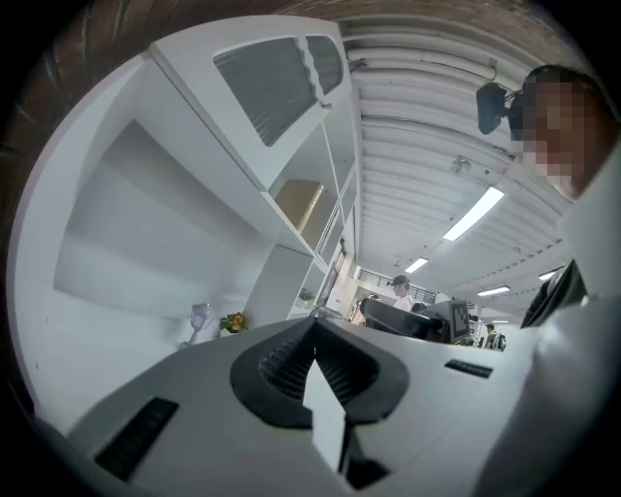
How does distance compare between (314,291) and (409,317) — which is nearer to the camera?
(409,317)

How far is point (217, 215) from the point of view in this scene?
48.6 cm

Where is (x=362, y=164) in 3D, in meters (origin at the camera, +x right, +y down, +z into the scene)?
(0.721, -1.208, 1.888)

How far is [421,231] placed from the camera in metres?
2.707

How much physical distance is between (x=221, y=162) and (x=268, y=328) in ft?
0.924

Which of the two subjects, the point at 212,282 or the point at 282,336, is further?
the point at 212,282

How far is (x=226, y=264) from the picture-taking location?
597 mm

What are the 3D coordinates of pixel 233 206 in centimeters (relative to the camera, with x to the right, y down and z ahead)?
(-26.6, -14.1, 44.8)

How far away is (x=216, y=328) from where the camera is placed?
50.3cm

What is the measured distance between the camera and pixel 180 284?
0.410 m

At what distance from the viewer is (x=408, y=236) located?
3.089m

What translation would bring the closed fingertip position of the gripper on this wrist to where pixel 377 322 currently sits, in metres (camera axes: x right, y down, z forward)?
(0.080, 0.048, 0.065)

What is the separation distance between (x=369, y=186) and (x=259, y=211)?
7.971 feet

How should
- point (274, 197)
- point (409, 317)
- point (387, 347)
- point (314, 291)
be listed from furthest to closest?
point (314, 291)
point (274, 197)
point (409, 317)
point (387, 347)

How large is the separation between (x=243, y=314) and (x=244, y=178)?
613 mm

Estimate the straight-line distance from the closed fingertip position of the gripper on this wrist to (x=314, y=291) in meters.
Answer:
0.754

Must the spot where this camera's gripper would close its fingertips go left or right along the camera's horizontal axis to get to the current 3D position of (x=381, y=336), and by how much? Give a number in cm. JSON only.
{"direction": "right", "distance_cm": 3.5}

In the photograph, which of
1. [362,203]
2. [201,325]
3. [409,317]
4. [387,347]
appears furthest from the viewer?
[362,203]

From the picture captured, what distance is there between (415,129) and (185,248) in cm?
213.0

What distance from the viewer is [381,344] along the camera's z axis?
6.8 cm

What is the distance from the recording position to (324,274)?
2.833 feet

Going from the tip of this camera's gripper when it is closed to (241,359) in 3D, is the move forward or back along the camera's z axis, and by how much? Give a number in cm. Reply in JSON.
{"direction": "back", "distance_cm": 5.6}

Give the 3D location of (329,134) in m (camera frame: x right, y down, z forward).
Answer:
(0.093, -0.623, 0.682)

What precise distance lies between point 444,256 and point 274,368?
14.951ft

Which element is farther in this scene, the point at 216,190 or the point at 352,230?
the point at 352,230

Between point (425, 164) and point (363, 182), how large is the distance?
1026 millimetres

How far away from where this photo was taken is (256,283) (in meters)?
0.662
